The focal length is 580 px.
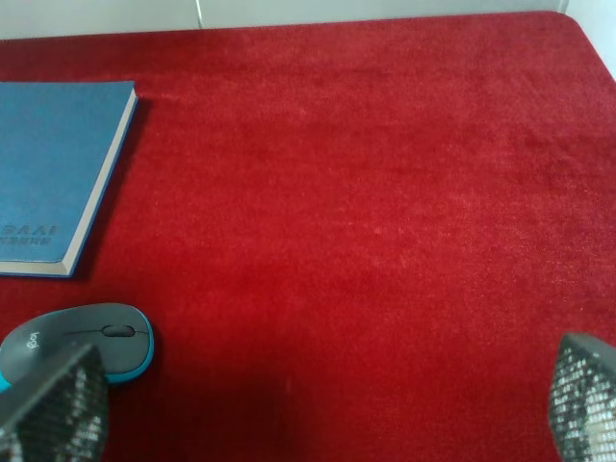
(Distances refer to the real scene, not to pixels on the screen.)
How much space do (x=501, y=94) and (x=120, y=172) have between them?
35.2cm

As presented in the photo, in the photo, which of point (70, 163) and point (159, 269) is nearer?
point (159, 269)

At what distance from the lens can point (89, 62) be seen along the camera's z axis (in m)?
0.616

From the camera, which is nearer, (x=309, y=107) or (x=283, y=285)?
(x=283, y=285)

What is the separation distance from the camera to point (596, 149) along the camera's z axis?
48.7 cm

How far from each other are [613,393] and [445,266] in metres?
0.327

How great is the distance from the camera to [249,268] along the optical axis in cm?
43.0

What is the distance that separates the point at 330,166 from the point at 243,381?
204mm

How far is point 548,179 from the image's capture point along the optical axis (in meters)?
0.468

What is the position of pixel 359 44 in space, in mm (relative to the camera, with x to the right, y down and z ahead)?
(56, -198, 607)

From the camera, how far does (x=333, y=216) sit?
1.500 feet

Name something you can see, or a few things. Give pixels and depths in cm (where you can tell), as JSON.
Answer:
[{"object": "notebook", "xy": [53, 184], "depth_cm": 46.4}, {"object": "mouse", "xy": [82, 341]}]

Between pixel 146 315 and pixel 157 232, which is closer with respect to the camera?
pixel 146 315

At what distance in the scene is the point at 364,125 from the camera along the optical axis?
20.67 inches

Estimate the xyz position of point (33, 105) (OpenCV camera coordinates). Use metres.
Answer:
(-0.246, -0.116, 0.528)

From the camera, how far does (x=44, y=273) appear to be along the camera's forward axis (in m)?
0.429

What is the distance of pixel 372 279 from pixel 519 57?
1.008 ft

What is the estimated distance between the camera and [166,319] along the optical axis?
406 millimetres
